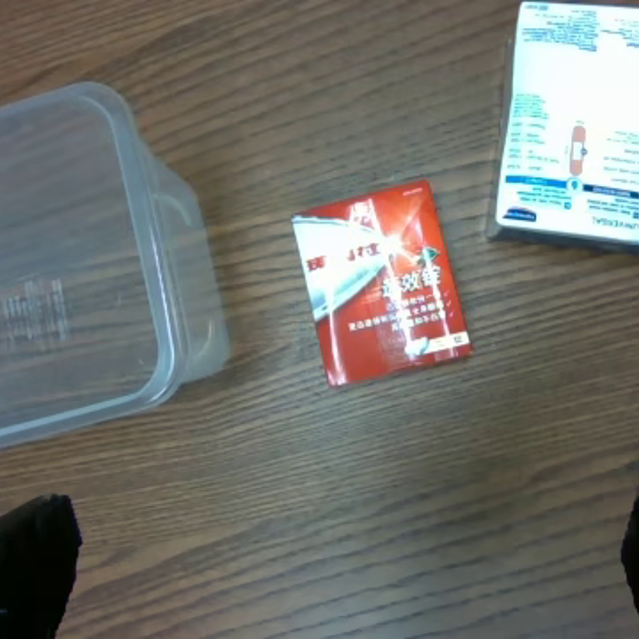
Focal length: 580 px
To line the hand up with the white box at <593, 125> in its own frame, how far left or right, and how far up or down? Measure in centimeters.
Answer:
11.3 cm to the right / 4.2 cm up
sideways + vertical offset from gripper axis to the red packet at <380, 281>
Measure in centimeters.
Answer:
1.7 cm to the right / 2.8 cm down
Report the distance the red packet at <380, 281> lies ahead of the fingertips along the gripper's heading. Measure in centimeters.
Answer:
18.6 cm
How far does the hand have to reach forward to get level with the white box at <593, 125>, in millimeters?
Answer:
204 mm
